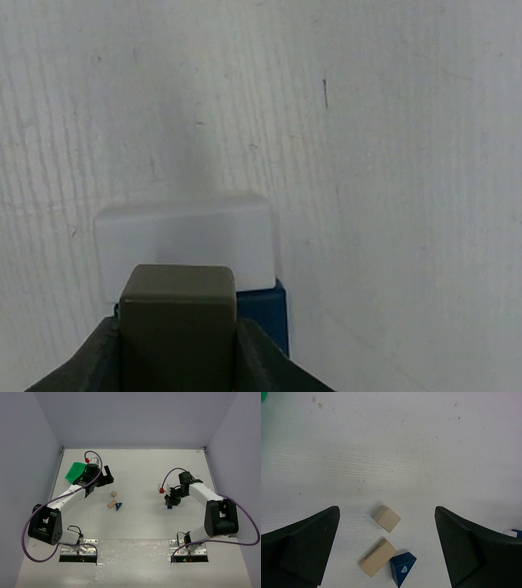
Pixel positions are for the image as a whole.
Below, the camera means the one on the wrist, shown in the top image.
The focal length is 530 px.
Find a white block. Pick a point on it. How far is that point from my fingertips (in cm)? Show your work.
Where the fingertips would meet: pixel (181, 315), depth ≈ 14.9 cm
White block: pixel (183, 233), depth ≈ 17.3 cm
Forward = object depth − fingertip depth = 17.3 − 14.9 = 2.4 cm
Right of the fingertips ≈ 0.0 cm
Down from the fingertips ≈ -2.4 cm
Distance = √(forward² + right² + down²) = √(2.4² + 0.0² + (-2.4)²) = 3.4 cm
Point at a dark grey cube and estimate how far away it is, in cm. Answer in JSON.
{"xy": [176, 348], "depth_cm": 13.2}
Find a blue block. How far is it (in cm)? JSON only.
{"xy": [268, 311], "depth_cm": 17.9}
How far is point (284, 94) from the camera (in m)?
0.175
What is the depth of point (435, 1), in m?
0.168
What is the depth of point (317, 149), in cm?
18.0
